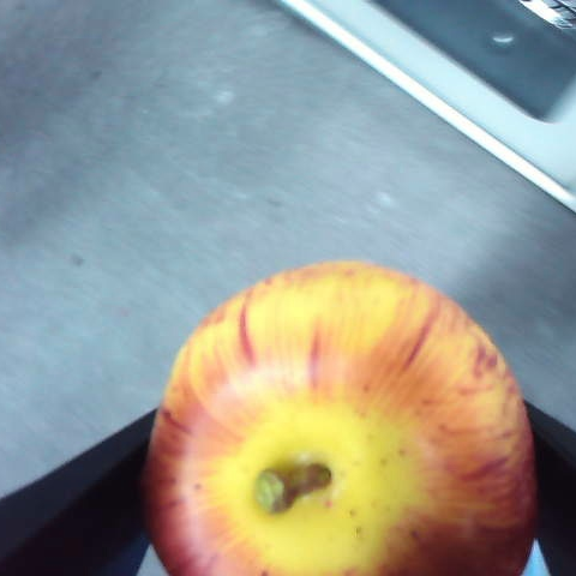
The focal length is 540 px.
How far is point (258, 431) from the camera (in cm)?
7.8
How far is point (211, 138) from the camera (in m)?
0.340
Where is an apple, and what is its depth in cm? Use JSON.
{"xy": [339, 426], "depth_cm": 7.7}
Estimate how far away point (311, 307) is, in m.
0.081
